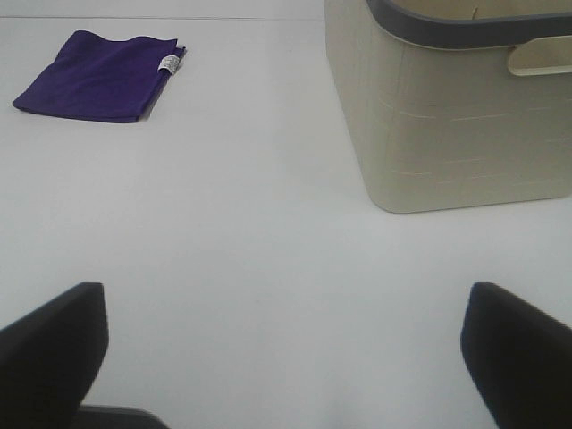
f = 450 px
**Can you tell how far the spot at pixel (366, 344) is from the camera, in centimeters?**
I'd estimate 36.4 cm.

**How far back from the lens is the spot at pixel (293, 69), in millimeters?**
The depth is 615 mm.

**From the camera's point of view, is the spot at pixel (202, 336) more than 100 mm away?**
Yep.

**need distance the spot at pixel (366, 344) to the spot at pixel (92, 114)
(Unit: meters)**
I get 0.415 m.

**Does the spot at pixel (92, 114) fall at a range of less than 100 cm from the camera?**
Yep.

